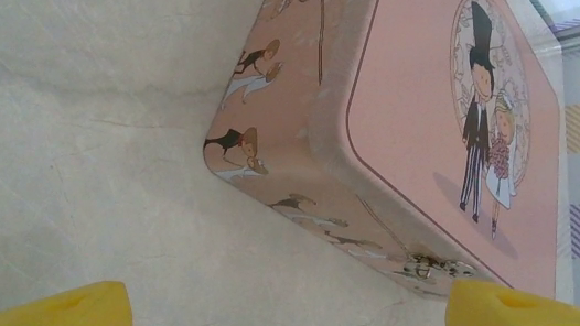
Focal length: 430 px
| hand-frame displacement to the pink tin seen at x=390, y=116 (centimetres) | 4.0 to the right, 0.8 up and 8.6 forward |
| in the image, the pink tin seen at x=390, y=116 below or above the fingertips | above |
